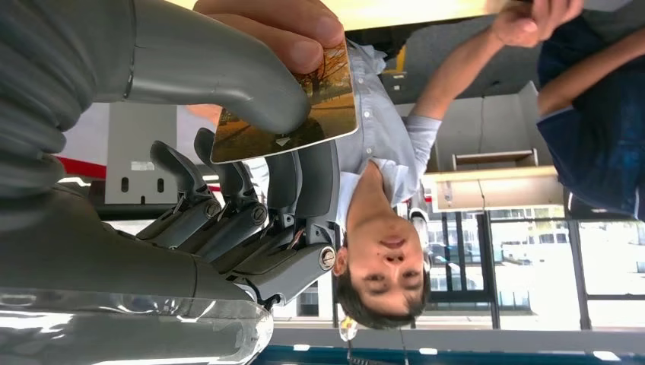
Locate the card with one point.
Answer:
(332, 109)

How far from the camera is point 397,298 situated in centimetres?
54.9
